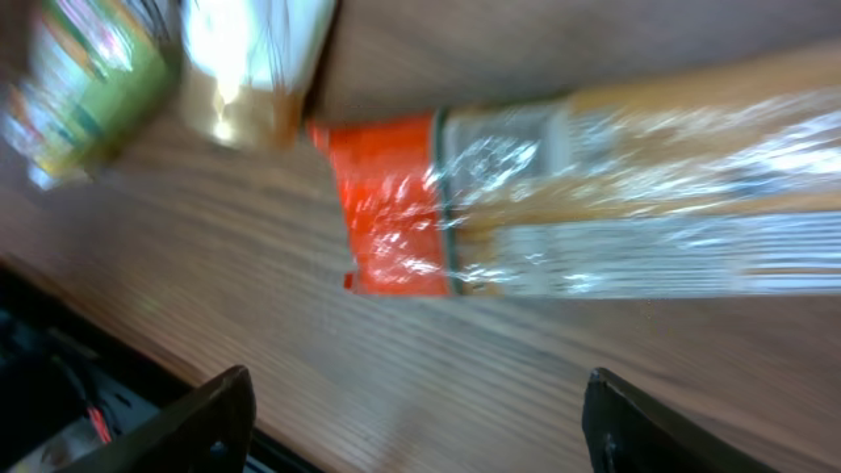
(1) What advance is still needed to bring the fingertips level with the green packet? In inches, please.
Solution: 5.2 inches.
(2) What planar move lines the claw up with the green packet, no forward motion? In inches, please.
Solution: 5.5 inches to the left, then 2.6 inches up.
